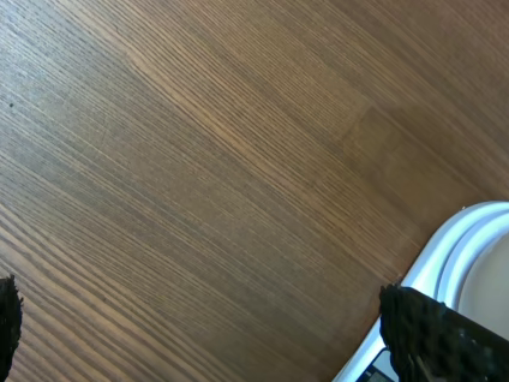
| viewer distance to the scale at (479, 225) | 28 cm |
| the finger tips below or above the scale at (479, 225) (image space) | below |
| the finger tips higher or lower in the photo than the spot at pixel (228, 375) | higher |
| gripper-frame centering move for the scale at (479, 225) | 20 cm to the right; 9 cm down |
